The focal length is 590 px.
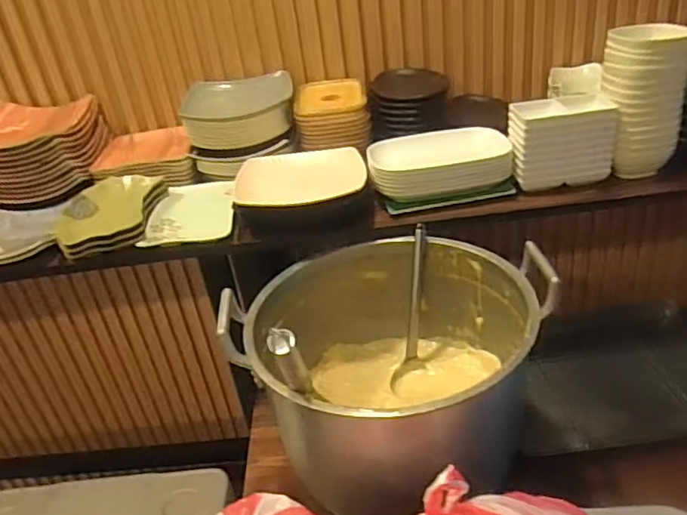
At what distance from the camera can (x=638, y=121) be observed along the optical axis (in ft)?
2.86

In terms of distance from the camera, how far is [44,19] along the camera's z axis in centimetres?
111.3

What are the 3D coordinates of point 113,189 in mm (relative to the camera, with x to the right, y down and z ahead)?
(-408, -120, 1039)

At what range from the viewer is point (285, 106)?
3.465 ft

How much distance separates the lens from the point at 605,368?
0.97 metres

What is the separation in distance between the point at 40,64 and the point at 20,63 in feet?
0.13

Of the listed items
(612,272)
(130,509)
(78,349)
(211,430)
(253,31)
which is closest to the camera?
(78,349)

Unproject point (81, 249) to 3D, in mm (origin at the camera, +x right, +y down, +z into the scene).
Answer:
(-409, -12, 915)

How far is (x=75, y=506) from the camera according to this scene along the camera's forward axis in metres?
1.27

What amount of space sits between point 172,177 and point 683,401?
36.61 inches

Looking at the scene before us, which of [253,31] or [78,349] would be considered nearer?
[78,349]

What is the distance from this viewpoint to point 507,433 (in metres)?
0.79

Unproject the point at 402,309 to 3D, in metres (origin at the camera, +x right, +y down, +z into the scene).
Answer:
(0.095, 0.086, 0.955)

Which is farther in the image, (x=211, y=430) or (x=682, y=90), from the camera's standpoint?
(x=211, y=430)

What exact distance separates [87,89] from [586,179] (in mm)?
958

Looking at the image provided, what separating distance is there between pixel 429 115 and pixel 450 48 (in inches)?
7.54

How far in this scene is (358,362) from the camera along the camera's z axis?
982mm

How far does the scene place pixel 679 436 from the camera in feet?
2.94

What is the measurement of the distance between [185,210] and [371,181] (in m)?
0.33

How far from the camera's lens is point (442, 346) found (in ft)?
3.18

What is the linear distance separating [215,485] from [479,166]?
910 millimetres

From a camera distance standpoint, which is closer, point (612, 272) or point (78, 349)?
point (78, 349)

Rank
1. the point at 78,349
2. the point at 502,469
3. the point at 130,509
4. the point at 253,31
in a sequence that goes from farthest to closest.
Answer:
the point at 130,509 → the point at 253,31 → the point at 78,349 → the point at 502,469
